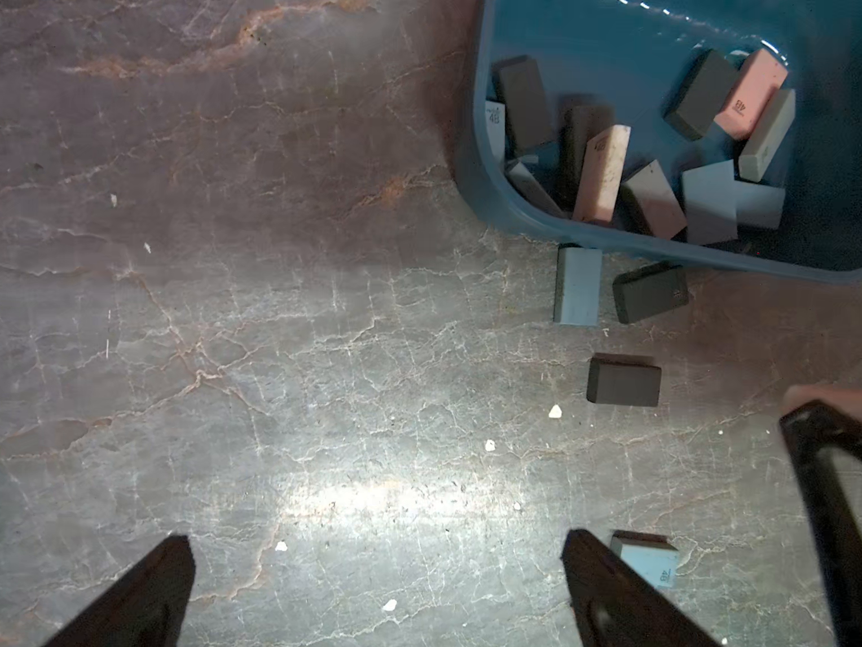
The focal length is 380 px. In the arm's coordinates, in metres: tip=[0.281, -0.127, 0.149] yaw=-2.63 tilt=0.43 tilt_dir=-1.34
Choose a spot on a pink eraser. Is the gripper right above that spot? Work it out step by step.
Pink eraser: pixel (762, 74)
Going straight down, the gripper lands at: (349, 411)
Offset right in the picture ≈ 0.259 m
Offset up in the picture ≈ 0.195 m
Picture right, in the arm's axes = (cos(yaw), sin(yaw)) = (cos(-2.63), sin(-2.63)) = (-0.872, -0.490)
Picture up, in the arm's axes = (-sin(yaw), cos(yaw)) = (0.490, -0.872)
Move = offset right × picture right + offset up × picture up = 0.259 × (-0.872, -0.490) + 0.195 × (0.490, -0.872) = (-0.130, -0.297) m
New position = tip + move = (0.281, -0.127) + (-0.130, -0.297) = (0.151, -0.424) m
Distance to move = √((-0.130)² + (-0.297)²) = 0.324 m
Lined up (within 0.02 m)? 0.324 ≥ 0.02, so no
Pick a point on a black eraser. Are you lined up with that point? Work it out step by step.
Black eraser: pixel (620, 382)
Going straight down, the gripper lands at: (349, 411)
Offset right in the picture ≈ 0.174 m
Offset up in the picture ≈ 0.015 m
Picture right, in the arm's axes = (cos(yaw), sin(yaw)) = (cos(-2.63), sin(-2.63)) = (-0.872, -0.490)
Picture up, in the arm's axes = (-sin(yaw), cos(yaw)) = (0.490, -0.872)
Move = offset right × picture right + offset up × picture up = 0.174 × (-0.872, -0.490) + 0.015 × (0.490, -0.872) = (-0.144, -0.098) m
New position = tip + move = (0.281, -0.127) + (-0.144, -0.098) = (0.137, -0.225) m
Distance to move = √((-0.144)² + (-0.098)²) = 0.174 m
Lined up (within 0.02 m)? 0.174 ≥ 0.02, so no
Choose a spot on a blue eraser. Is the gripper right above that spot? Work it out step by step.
Blue eraser: pixel (579, 262)
Going straight down, the gripper lands at: (349, 411)
Offset right in the picture ≈ 0.141 m
Offset up in the picture ≈ 0.086 m
Picture right, in the arm's axes = (cos(yaw), sin(yaw)) = (cos(-2.63), sin(-2.63)) = (-0.872, -0.490)
Picture up, in the arm's axes = (-sin(yaw), cos(yaw)) = (0.490, -0.872)
Move = offset right × picture right + offset up × picture up = 0.141 × (-0.872, -0.490) + 0.086 × (0.490, -0.872) = (-0.081, -0.144) m
New position = tip + move = (0.281, -0.127) + (-0.081, -0.144) = (0.200, -0.271) m
Distance to move = √((-0.081)² + (-0.144)²) = 0.165 m
Lined up (within 0.02 m)? 0.165 ≥ 0.02, so no
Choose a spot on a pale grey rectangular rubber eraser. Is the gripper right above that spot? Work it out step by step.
Pale grey rectangular rubber eraser: pixel (778, 116)
Going straight down, the gripper lands at: (349, 411)
Offset right in the picture ≈ 0.261 m
Offset up in the picture ≈ 0.168 m
Picture right, in the arm's axes = (cos(yaw), sin(yaw)) = (cos(-2.63), sin(-2.63)) = (-0.872, -0.490)
Picture up, in the arm's axes = (-sin(yaw), cos(yaw)) = (0.490, -0.872)
Move = offset right × picture right + offset up × picture up = 0.261 × (-0.872, -0.490) + 0.168 × (0.490, -0.872) = (-0.145, -0.274) m
New position = tip + move = (0.281, -0.127) + (-0.145, -0.274) = (0.136, -0.401) m
Distance to move = √((-0.145)² + (-0.274)²) = 0.310 m
Lined up (within 0.02 m)? 0.310 ≥ 0.02, so no
